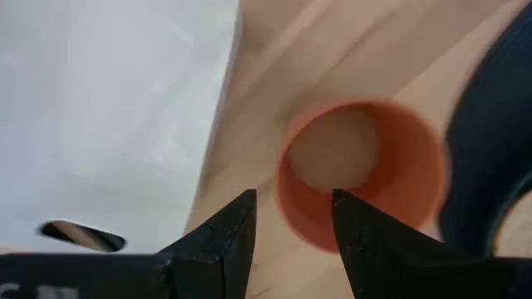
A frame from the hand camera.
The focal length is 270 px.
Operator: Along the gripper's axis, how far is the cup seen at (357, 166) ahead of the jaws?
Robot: 0.117 m in the pointing direction.
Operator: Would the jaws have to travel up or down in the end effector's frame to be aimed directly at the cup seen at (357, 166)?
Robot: Shift down.
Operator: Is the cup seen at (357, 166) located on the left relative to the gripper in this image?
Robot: No.
